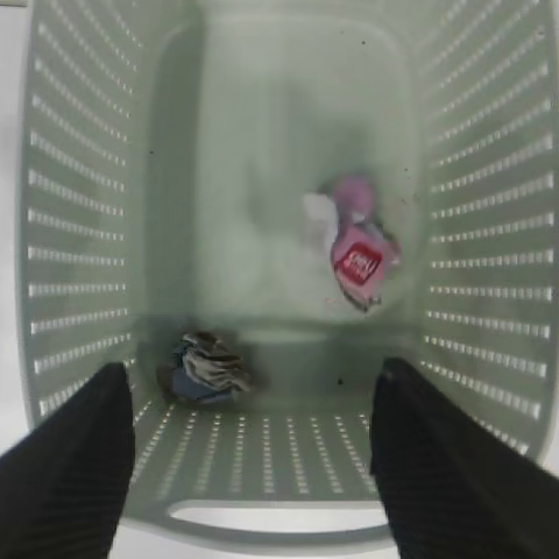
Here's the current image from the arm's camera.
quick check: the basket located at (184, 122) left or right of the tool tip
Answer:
left
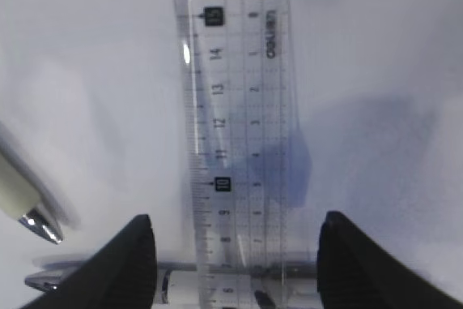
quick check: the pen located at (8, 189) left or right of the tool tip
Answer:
left
